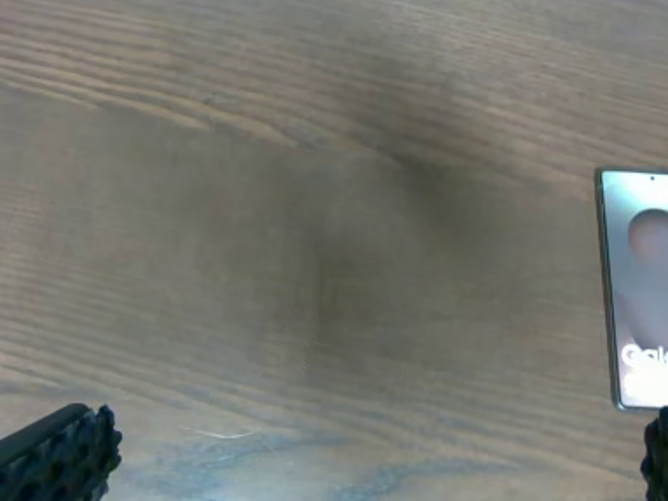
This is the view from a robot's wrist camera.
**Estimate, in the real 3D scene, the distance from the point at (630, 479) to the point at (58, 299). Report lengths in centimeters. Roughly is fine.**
Close to 36 centimeters.

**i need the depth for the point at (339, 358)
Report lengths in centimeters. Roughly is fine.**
35 centimeters from the camera.

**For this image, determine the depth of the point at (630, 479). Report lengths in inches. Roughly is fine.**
Close to 13 inches.

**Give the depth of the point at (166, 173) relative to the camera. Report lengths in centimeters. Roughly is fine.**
Somewhere near 39 centimeters.

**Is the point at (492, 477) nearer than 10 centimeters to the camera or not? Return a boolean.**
false

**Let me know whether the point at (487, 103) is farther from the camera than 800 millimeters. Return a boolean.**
false

